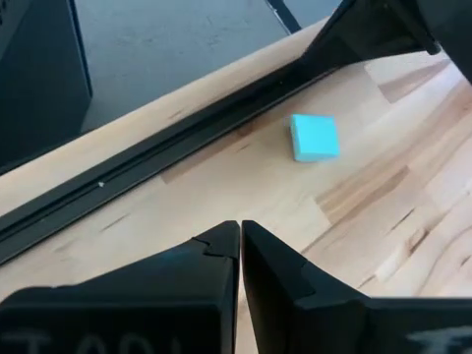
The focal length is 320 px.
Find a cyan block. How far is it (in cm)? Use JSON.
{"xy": [315, 129], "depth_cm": 22.8}
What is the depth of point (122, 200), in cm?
19.5
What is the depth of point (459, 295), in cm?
23.9
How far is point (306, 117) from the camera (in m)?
0.23
